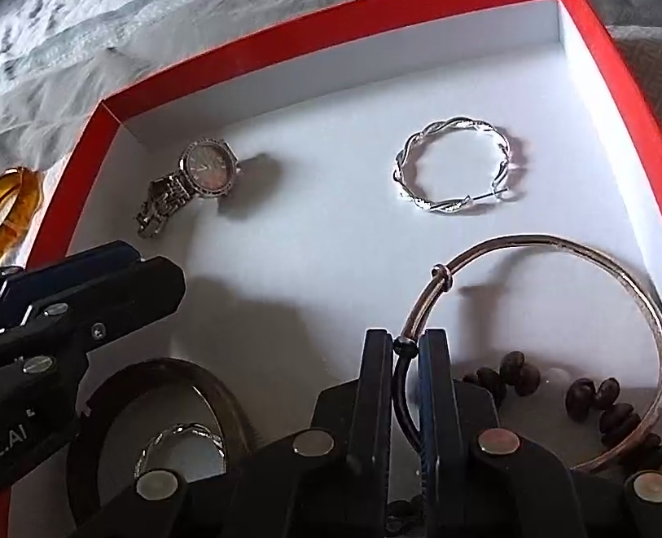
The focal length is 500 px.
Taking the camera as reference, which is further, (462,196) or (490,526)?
(462,196)

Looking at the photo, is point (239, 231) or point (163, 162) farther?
point (163, 162)

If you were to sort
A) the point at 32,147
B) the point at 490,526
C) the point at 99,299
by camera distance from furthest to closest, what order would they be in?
the point at 32,147 > the point at 99,299 > the point at 490,526

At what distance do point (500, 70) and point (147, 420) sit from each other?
0.175 m

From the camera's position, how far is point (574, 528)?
0.057m

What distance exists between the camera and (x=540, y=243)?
0.133 m

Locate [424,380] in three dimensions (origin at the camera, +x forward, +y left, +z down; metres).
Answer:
(0.102, -0.019, 0.023)

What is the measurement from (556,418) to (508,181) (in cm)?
7.5

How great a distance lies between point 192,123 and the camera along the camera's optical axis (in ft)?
0.700

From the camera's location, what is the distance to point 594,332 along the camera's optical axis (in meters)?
0.115

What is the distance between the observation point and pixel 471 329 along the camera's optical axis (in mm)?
129

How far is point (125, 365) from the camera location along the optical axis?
0.547 feet

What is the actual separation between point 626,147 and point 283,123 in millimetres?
132

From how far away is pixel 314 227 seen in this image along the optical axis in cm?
16.7

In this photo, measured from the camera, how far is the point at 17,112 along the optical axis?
360mm

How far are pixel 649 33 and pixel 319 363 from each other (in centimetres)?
18.1

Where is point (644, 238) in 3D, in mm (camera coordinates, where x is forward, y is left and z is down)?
(116, -83, -7)
